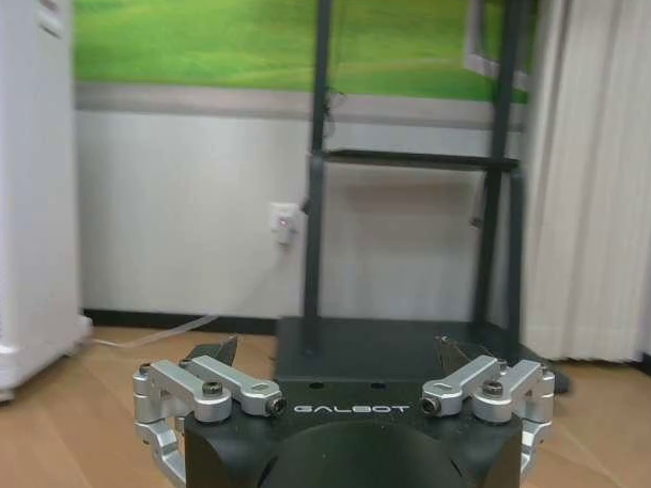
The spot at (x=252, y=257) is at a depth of 133.0 centimetres.
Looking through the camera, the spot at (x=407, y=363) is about 100.7 centimetres away.
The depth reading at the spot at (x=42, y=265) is 91.7 centimetres.
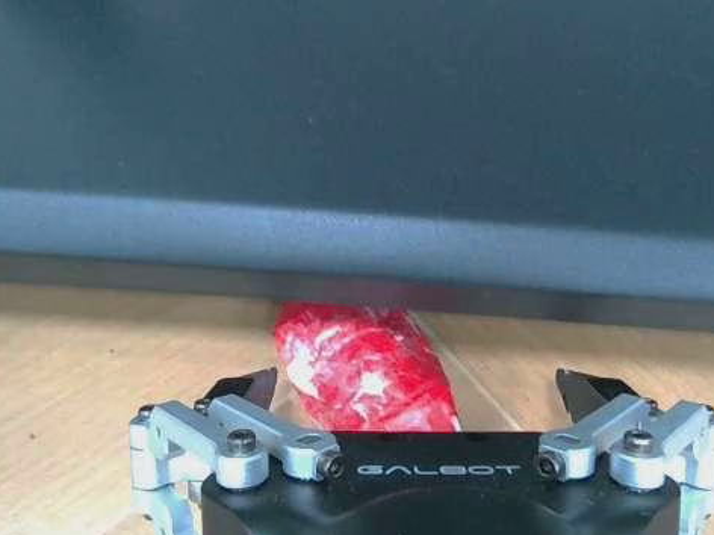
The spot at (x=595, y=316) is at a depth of 17.3 centimetres.
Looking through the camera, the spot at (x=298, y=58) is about 18.7 centimetres away.
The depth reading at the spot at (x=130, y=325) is 23.9 centimetres.
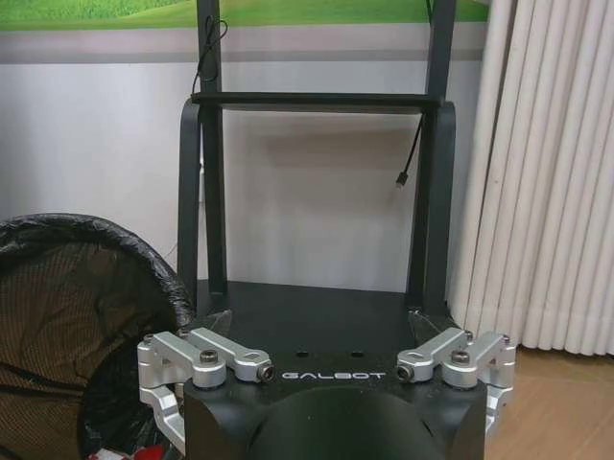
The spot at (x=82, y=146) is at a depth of 111.4 centimetres.
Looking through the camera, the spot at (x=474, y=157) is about 83.0 centimetres away.
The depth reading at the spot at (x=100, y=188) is 114.2 centimetres.
